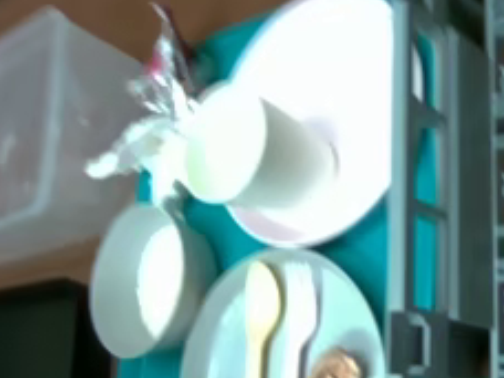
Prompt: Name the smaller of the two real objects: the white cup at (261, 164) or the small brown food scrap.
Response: The small brown food scrap.

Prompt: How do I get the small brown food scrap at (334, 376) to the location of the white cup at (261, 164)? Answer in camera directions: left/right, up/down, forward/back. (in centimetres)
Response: Left: 4.4 cm / up: 13.1 cm / back: 2.2 cm.

